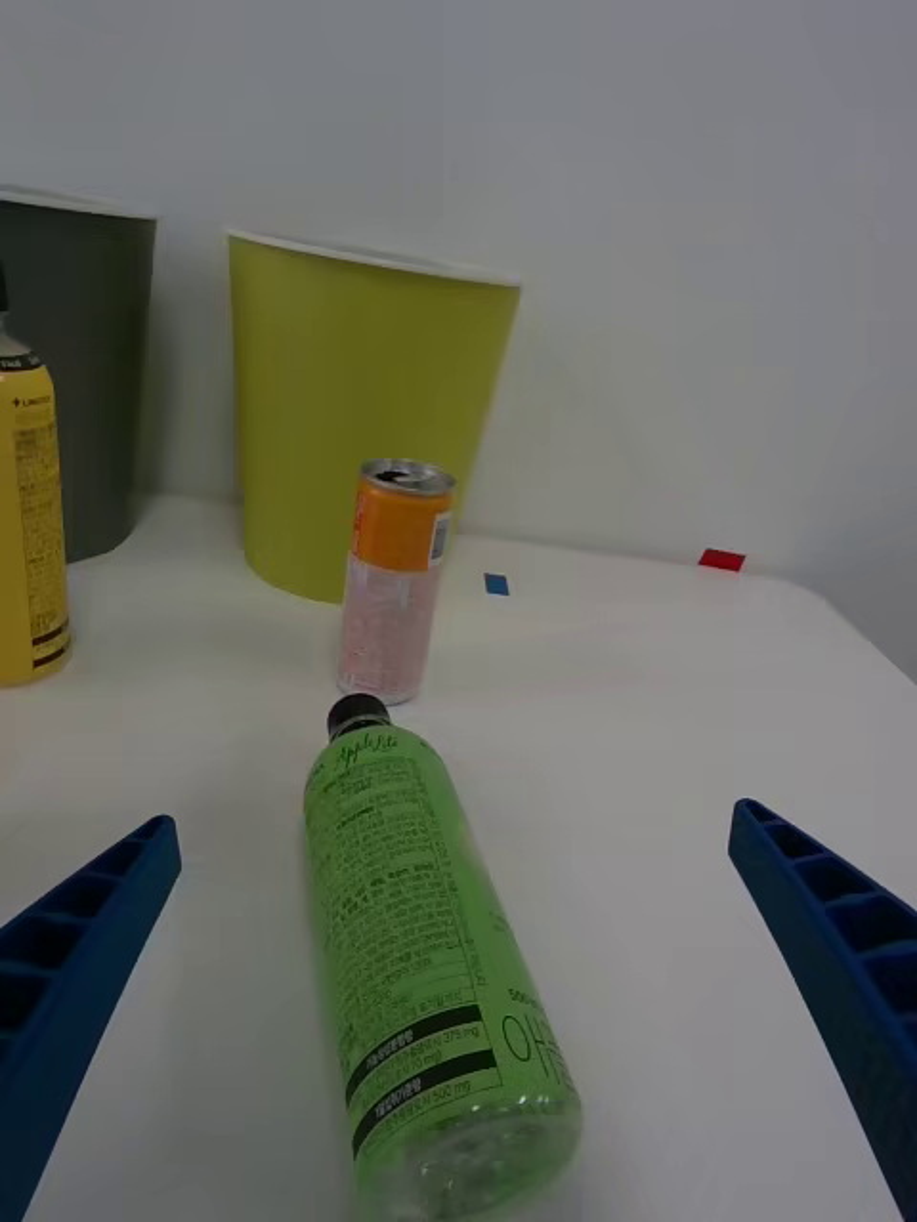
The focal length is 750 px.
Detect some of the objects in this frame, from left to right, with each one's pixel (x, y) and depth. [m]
dark gray bin: [79, 272], 0.435 m
yellow-green bin: [344, 359], 0.449 m
orange and pink can: [404, 508], 0.380 m
green plastic bottle: [461, 1096], 0.188 m

